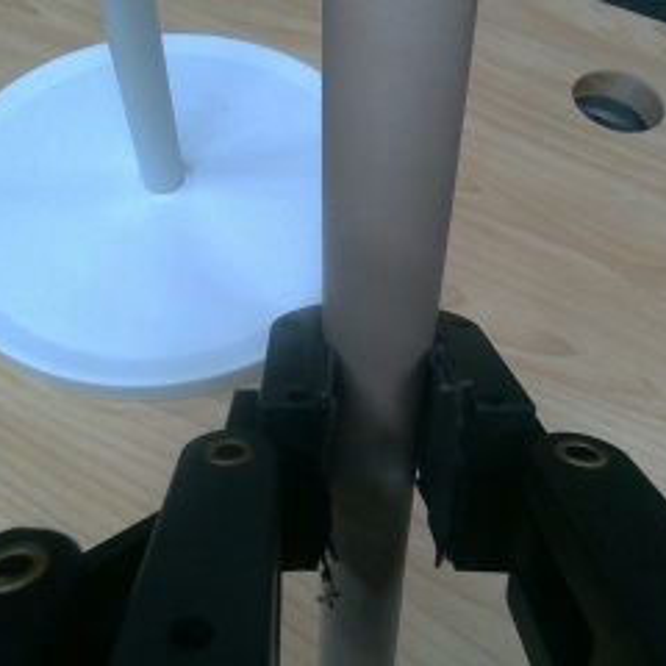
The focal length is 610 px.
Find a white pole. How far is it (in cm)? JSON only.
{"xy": [131, 29], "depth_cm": 21.3}
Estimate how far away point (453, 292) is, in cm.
26.6
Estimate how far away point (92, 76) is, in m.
0.307
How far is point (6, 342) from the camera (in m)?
0.233
